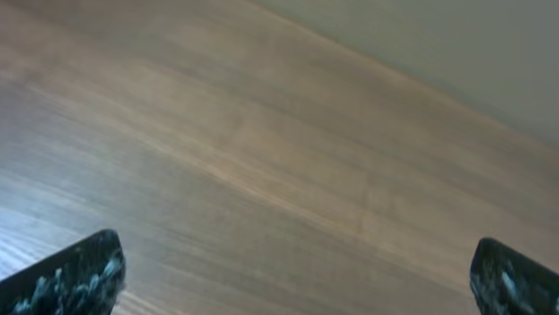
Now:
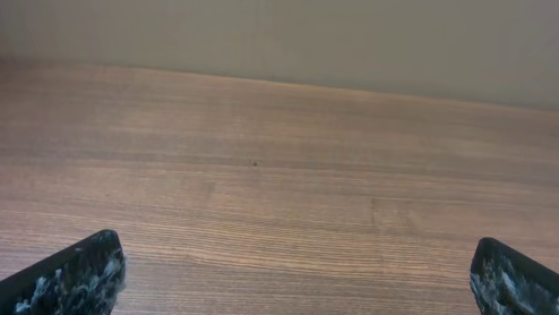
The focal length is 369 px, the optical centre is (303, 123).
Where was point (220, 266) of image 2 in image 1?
[232, 190]
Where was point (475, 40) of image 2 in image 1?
[520, 63]
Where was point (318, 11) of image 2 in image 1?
out of view
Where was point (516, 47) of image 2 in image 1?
[555, 83]
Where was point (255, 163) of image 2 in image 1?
[282, 111]
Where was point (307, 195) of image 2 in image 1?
[318, 154]
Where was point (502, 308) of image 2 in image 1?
on the gripper
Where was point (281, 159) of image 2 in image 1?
[305, 114]
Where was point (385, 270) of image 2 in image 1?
[360, 238]
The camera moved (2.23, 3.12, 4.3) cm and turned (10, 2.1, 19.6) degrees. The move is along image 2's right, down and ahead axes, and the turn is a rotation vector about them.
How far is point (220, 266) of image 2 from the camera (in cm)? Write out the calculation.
In image 1: (232, 190)
Lens distortion: small
Corrected for the turn = (232, 190) rotated by (-10, -2.1, -19.6) degrees = (254, 283)
Parallax in x = 254 - 220 = 34 px
Pixels from centre = 254 - 303 = -49 px
Depth = (focal length * move right - pixels from centre * move ahead) / parallax = (369 * 2.23 - (-49) * 4.3) / 34 = (822.87 - (-210.7)) / 34 = 1033.57 / 34 = 30.4 cm
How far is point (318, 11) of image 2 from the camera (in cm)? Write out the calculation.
In image 1: out of view, so can't triangulate
Depth by eye: about 58.2 cm
